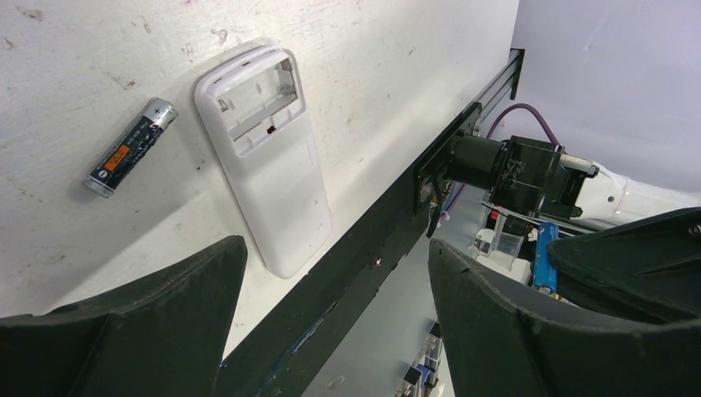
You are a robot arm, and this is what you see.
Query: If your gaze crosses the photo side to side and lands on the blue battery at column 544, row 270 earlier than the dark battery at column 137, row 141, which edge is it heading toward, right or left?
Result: left
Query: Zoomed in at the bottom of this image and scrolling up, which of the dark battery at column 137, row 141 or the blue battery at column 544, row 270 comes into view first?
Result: the blue battery
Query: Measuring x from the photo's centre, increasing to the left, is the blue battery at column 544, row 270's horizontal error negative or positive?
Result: negative
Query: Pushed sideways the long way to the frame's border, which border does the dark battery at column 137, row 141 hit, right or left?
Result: right
